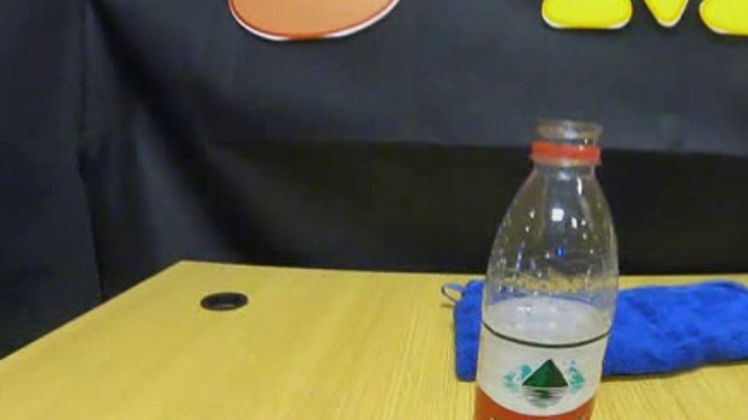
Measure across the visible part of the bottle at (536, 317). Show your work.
Actual span ≈ 5.3 cm
Edge pixels: (483, 309), (610, 330)
Span in pixels = sqrt((610 - 483)^2 + (330 - 309)^2) = 129 px
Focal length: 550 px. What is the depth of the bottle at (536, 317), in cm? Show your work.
Distance from the camera = focal length * actual span / span in pixels = 550 * 5.3 / 129 = 22.6 cm
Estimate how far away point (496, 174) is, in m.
0.620
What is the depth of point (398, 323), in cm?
50.5
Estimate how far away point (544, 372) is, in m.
0.211
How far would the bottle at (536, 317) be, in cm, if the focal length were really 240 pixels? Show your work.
Distance from the camera = focal length * actual span / span in pixels = 240 * 5.3 / 129 = 9.9 cm
